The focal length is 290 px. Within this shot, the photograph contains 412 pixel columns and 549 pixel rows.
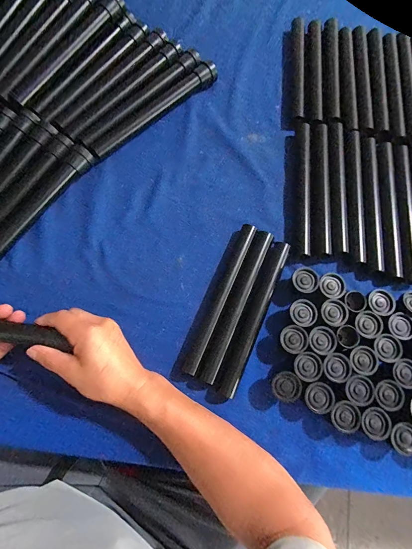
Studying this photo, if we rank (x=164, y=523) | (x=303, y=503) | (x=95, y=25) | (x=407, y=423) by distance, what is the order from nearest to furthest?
(x=303, y=503) → (x=407, y=423) → (x=164, y=523) → (x=95, y=25)

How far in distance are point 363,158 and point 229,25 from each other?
36.1 centimetres

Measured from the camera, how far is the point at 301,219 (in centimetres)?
42.6

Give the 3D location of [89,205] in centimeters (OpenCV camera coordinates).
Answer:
(-17.4, -10.3, 43.6)

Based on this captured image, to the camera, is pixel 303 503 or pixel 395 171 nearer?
pixel 303 503

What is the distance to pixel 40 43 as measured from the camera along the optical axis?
46.1 centimetres

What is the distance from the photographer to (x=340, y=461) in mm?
362

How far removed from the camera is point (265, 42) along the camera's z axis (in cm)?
53.2

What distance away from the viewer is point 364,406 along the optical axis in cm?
35.0

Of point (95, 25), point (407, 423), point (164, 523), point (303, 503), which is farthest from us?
point (95, 25)

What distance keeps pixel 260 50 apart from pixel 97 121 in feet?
1.060

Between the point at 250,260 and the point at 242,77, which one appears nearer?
the point at 250,260

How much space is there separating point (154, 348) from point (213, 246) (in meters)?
0.168

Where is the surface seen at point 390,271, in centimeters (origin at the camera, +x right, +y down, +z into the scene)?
(25.8, -0.5, 40.7)

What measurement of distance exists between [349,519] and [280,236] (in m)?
1.025

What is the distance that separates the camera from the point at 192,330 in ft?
1.294

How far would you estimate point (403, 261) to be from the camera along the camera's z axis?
41.1 centimetres

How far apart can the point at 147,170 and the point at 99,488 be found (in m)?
0.482

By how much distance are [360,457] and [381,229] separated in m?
0.309

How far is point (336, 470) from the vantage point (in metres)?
0.359

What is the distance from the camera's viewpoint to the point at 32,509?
1.125ft

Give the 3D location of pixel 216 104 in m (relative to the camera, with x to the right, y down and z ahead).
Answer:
(0.018, -0.287, 0.491)

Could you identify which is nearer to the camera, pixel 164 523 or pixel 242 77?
pixel 164 523
